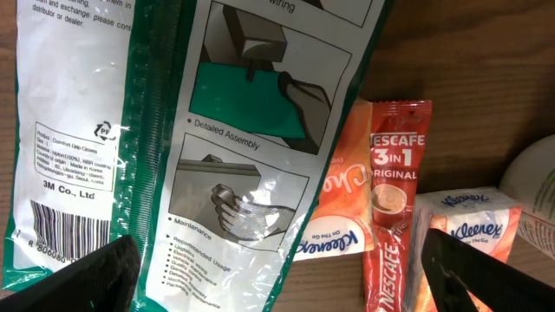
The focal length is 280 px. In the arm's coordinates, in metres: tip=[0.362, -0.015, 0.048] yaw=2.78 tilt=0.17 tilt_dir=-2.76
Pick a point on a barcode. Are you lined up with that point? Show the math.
Barcode: at (74, 234)
Going straight down, the gripper lands at: (268, 225)
Error right in the image ~ -0.088 m
Error up in the image ~ -0.012 m
Image right, in the arm's axes = (cos(yaw), sin(yaw)) = (cos(2.78), sin(2.78)) = (-0.935, 0.354)
Image up, in the arm's axes = (-sin(yaw), cos(yaw)) = (-0.354, -0.935)
Move = error right * image right + error up * image up = -0.088 * (-0.935, 0.354) + (-0.012) * (-0.354, -0.935) = (0.087, -0.020) m
New position = tip + move = (0.362, -0.015) + (0.087, -0.020) = (0.449, -0.035) m
Length of the move = sqrt(0.087**2 + (-0.020)**2) = 0.089 m
Lined up (within 0.02 m)? 0.089 >= 0.02, so no
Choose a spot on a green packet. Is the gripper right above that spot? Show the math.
Green packet: at (187, 94)
Going straight down, the gripper lands at: (268, 225)
Error right in the image ~ -0.028 m
Error up in the image ~ 0.052 m
Image right, in the arm's axes = (cos(yaw), sin(yaw)) = (cos(2.78), sin(2.78)) = (-0.935, 0.354)
Image up, in the arm's axes = (-sin(yaw), cos(yaw)) = (-0.354, -0.935)
Move = error right * image right + error up * image up = -0.028 * (-0.935, 0.354) + 0.052 * (-0.354, -0.935) = (0.008, -0.059) m
New position = tip + move = (0.362, -0.015) + (0.008, -0.059) = (0.370, -0.074) m
Length of the move = sqrt(0.008**2 + (-0.059)**2) = 0.060 m
Lined up (within 0.02 m)? 0.060 >= 0.02, so no
